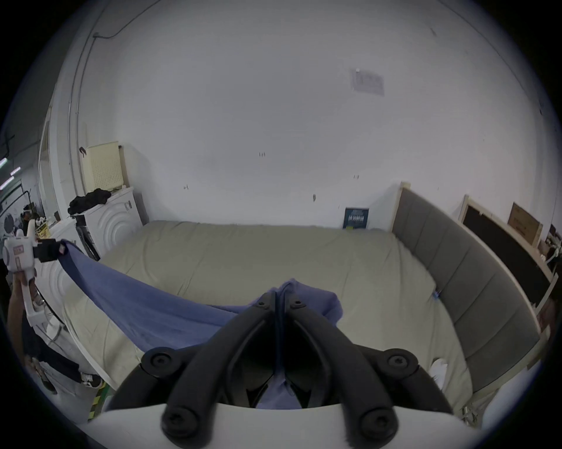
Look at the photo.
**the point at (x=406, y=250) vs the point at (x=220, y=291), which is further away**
point at (x=406, y=250)

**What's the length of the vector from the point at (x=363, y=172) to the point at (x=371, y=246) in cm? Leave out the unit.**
47.2

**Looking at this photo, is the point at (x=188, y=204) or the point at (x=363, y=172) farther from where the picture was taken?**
point at (x=188, y=204)

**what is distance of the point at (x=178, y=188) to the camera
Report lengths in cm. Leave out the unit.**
116.3

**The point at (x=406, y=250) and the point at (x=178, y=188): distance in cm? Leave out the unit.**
162.6

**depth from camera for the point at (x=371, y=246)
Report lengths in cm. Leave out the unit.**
83.3

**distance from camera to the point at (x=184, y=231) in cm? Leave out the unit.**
104.9

